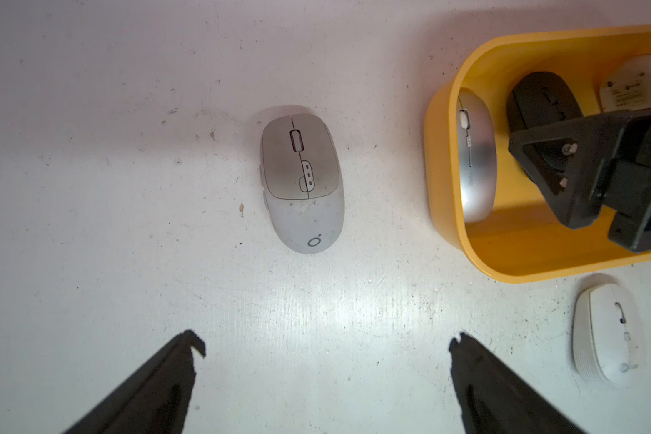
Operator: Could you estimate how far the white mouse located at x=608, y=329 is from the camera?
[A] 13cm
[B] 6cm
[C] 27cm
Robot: [C] 27cm
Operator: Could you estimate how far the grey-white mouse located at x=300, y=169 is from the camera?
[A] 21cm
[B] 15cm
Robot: [A] 21cm
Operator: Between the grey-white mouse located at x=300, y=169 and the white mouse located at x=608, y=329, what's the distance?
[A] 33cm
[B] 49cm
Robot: [A] 33cm
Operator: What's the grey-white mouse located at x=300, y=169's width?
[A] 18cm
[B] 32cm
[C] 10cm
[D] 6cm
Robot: [D] 6cm
